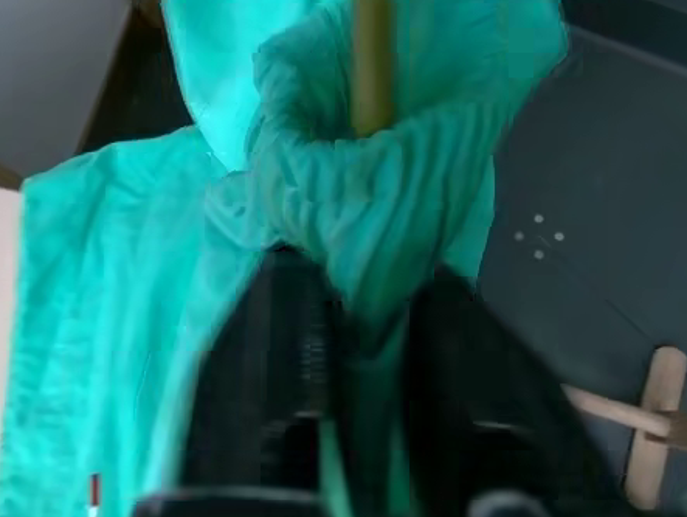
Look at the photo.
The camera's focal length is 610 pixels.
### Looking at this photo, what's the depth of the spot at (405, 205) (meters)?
approx. 0.074 meters

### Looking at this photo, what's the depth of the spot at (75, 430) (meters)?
approx. 0.235 meters

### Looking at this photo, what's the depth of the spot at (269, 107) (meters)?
approx. 0.089 meters

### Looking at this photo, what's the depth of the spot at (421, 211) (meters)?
approx. 0.075 meters

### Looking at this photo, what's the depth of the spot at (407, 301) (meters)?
approx. 0.076 meters

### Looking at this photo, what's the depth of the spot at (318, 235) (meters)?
approx. 0.076 meters

